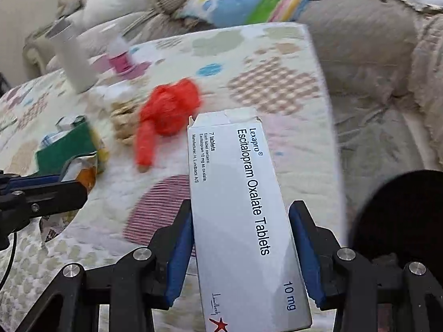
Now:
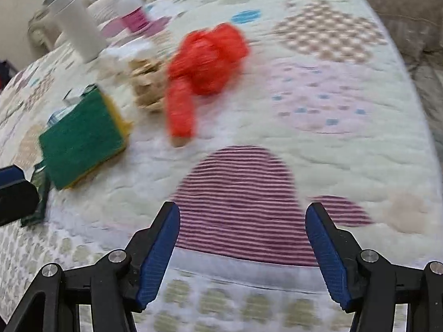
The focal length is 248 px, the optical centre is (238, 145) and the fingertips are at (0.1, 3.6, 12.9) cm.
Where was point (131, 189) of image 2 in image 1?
[105, 200]
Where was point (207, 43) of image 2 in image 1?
[170, 95]
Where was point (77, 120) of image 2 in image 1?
[68, 145]
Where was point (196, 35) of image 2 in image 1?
[162, 88]
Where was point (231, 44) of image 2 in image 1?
[188, 97]
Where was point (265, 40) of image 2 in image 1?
[220, 93]
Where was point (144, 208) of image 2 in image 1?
[113, 214]
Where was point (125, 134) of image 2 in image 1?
[104, 160]
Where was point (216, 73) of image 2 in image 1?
[174, 119]
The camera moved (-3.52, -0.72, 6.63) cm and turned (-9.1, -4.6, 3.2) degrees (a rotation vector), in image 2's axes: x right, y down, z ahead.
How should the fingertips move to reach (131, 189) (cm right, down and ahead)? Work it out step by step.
Match in image 1: (105, 200)
Lens distortion: too large to triangulate
Depth by eye ~ 19.6 cm
Right of the camera ~ -9.2 cm
Down from the camera ~ 3.7 cm
Offset = (right, down, depth) - fingertips = (-9.2, 3.7, 19.6) - (0.1, 3.6, 12.9) = (-9.3, 0.1, 6.7) cm
If I closed now, would that point be between the fingertips? no
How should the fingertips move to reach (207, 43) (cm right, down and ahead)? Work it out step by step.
Match in image 1: (170, 95)
Lens distortion: too large to triangulate
Depth by eye ~ 20.7 cm
Right of the camera ~ -2.8 cm
Down from the camera ~ -9.2 cm
Offset = (right, down, depth) - fingertips = (-2.8, -9.2, 20.7) - (0.1, 3.6, 12.9) = (-2.9, -12.8, 7.8) cm
If I closed now, would that point be between the fingertips? no
